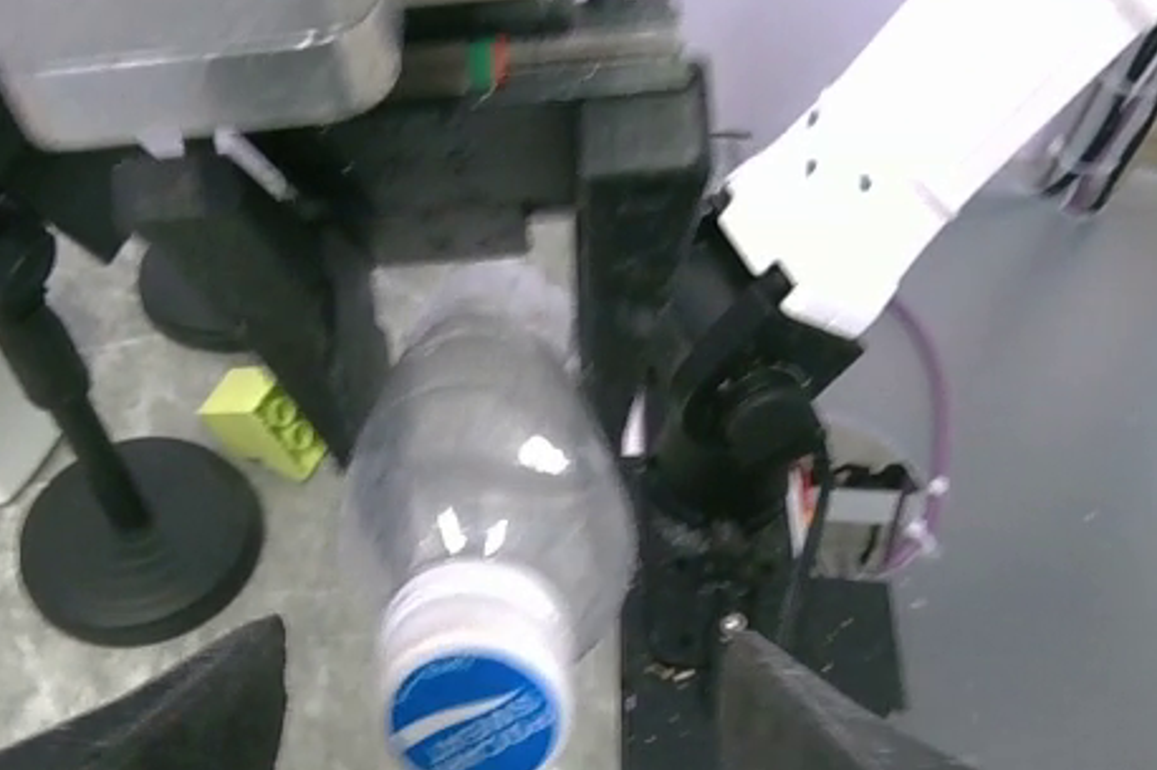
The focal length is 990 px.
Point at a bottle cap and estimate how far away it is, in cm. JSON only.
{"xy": [476, 642], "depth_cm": 13.5}
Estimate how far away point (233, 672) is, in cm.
12.3
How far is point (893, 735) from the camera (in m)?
0.102
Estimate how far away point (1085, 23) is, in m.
0.294
